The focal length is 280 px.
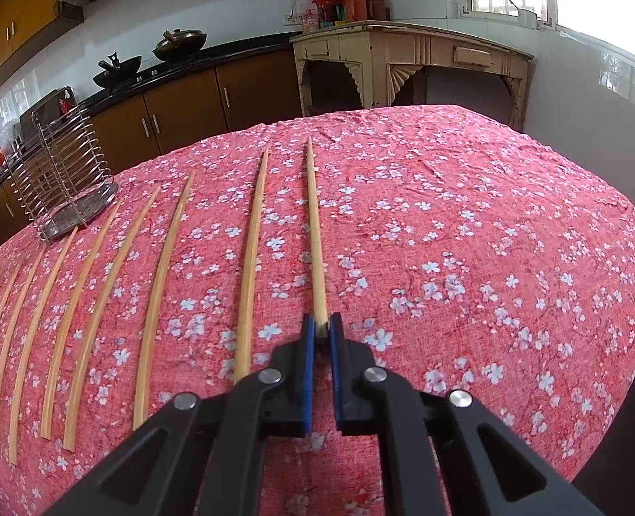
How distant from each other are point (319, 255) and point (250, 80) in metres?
1.355

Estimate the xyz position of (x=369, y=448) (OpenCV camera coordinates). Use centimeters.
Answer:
(2.0, 7.6, 9.0)

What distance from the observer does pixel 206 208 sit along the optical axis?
0.739ft

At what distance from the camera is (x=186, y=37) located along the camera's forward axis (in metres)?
0.983

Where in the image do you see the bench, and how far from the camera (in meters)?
(502,241), 0.162 meters

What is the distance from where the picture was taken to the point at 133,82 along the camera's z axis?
1.043 metres

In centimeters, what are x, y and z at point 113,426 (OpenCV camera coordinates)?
(-10.5, 8.7, 9.2)

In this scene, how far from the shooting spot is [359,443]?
92mm

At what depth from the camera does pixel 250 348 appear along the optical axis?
12.5 centimetres

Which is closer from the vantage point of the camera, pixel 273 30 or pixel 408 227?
pixel 408 227

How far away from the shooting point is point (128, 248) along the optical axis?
0.636 ft

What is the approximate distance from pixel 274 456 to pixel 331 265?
108 millimetres

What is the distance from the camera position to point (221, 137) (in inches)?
14.81

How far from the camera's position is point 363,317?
135mm

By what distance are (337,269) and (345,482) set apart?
0.370ft

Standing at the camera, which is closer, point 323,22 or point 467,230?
point 467,230

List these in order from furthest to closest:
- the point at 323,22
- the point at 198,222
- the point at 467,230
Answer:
the point at 323,22, the point at 198,222, the point at 467,230

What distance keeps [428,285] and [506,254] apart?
68mm
